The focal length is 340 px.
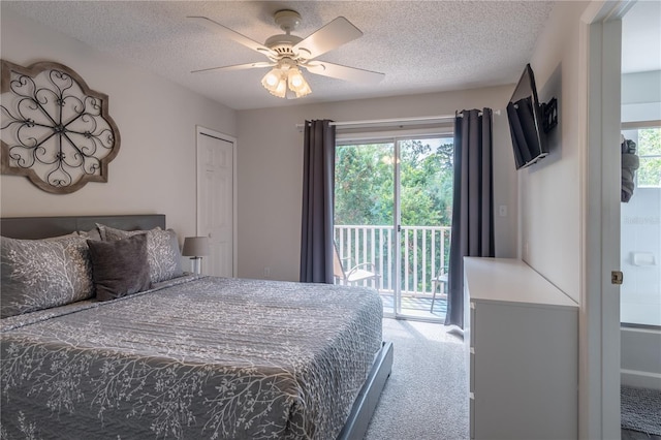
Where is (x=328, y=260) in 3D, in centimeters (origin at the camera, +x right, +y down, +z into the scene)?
(-2, 47, 386)

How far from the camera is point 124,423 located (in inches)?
48.4

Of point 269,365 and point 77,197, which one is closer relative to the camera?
point 269,365

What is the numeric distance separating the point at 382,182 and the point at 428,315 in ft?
5.34

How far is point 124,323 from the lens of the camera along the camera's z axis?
1709mm

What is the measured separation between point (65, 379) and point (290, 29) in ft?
7.44

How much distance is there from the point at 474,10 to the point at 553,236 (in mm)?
1526

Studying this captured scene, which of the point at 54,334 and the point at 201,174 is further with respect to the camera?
the point at 201,174

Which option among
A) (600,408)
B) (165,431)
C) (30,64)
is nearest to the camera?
(165,431)

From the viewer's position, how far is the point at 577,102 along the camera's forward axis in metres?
1.64

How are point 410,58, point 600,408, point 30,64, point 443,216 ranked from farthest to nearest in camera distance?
point 443,216 → point 410,58 → point 30,64 → point 600,408

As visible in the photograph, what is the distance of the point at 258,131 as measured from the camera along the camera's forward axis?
4336 millimetres

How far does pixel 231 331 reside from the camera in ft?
5.35

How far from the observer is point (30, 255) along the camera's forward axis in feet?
6.03

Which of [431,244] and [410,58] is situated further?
[431,244]

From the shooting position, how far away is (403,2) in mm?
2070

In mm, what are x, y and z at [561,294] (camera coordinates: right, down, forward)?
(1236, 401, 1800)

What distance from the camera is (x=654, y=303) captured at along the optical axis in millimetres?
2564

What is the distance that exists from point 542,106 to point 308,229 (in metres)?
2.55

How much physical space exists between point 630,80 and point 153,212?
443 cm

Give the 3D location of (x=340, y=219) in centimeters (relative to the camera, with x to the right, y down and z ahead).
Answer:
(12, -1, 416)

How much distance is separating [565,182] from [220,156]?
3.55 m

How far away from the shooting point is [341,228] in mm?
4289
